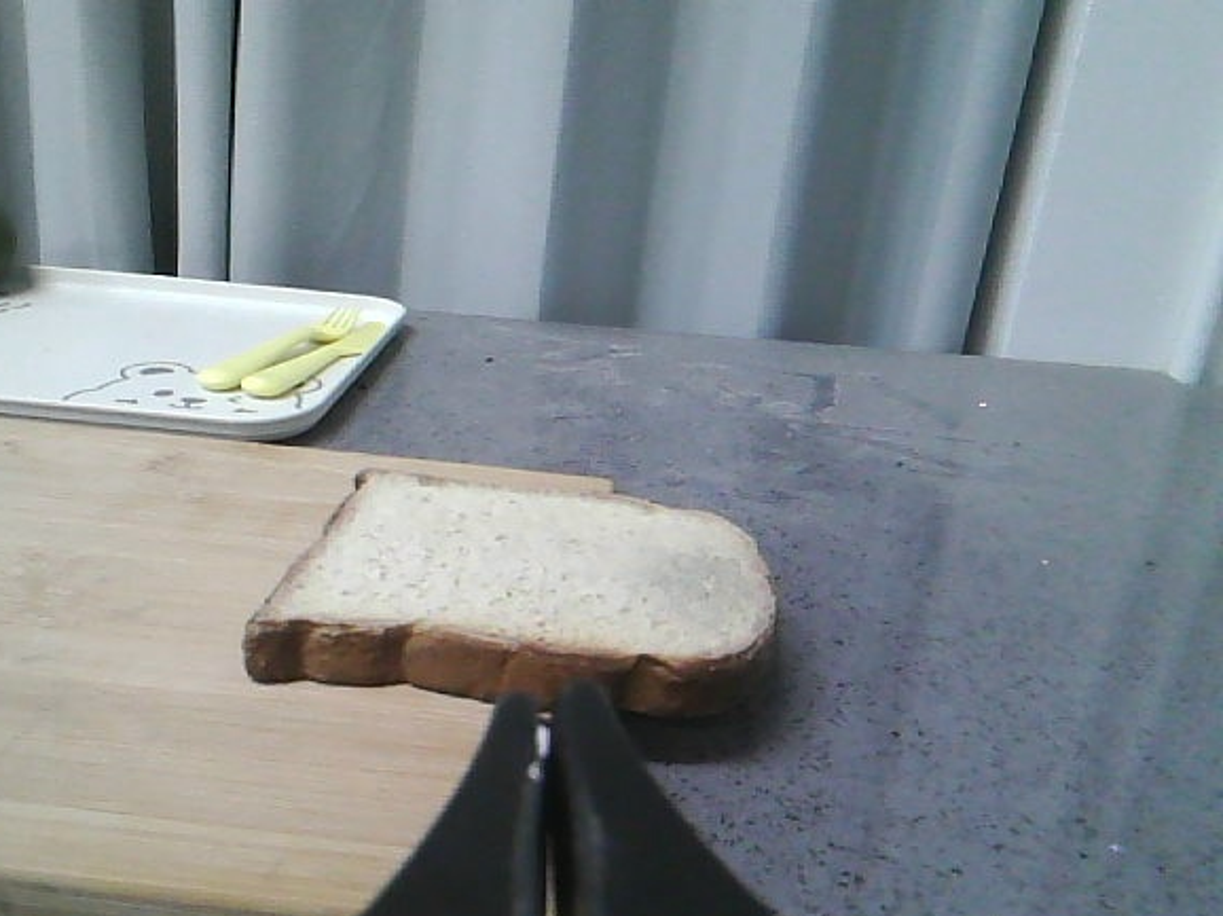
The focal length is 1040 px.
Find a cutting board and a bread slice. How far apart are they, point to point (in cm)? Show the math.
Cutting board: pixel (87, 773), depth: about 23.3 cm
Bread slice: pixel (449, 587), depth: about 28.9 cm
Offset in the image plane: about 8.3 cm
Depth offset = 28.9 - 23.3 = 5.6 cm
Distance = sqrt(offset in the image plane^2 + depth offset^2) = sqrt(8.3^2 + 5.6^2) = 10.0 cm
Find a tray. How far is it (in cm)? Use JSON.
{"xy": [96, 347], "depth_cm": 58.5}
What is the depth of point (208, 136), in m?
0.72
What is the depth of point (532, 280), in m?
0.75
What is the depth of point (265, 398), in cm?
52.3
